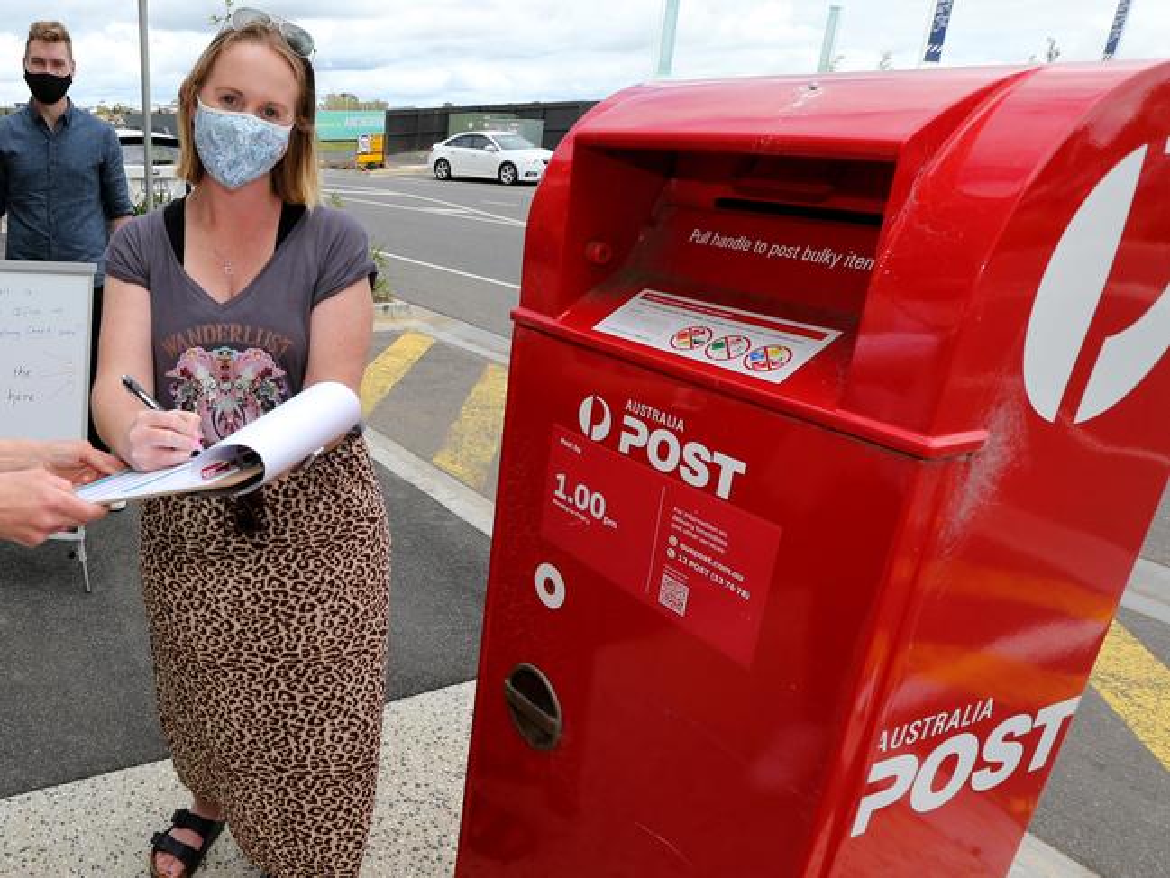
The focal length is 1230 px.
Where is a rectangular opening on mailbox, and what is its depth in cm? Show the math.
Position in the image: (740, 264)
Opposite edges: (617, 253), (869, 274)
Size in pixels = sqrt((869 - 617)**2 + (274 - 253)**2) = 253 px
Physical size ~ 30.5 cm
Distance = focal length * physical size / size in pixels = 1230 * 30.5 / 253 = 148.3 cm
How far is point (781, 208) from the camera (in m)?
1.51
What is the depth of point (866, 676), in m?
1.30
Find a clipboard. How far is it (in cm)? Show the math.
Position in the image: (246, 449)
Opposite edges: (87, 500), (357, 406)
Size in pixels = sqrt((357 - 87)**2 + (500 - 406)**2) = 286 px
Physical size ~ 34.0 cm
Distance = focal length * physical size / size in pixels = 1230 * 34.0 / 286 = 146.2 cm
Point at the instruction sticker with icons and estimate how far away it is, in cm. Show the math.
Position in the image: (718, 334)
Opposite edges: (597, 323), (819, 352)
Size in pixels = sqrt((819 - 597)**2 + (352 - 323)**2) = 224 px
Physical size ~ 26.2 cm
Distance = focal length * physical size / size in pixels = 1230 * 26.2 / 224 = 143.9 cm
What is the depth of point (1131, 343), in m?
1.35
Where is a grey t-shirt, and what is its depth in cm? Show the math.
Position in the image: (240, 327)
Opposite edges: (154, 356), (366, 251)
Size in pixels = sqrt((366 - 154)**2 + (356 - 251)**2) = 237 px
Physical size ~ 33.4 cm
Distance = focal length * physical size / size in pixels = 1230 * 33.4 / 237 = 173.3 cm
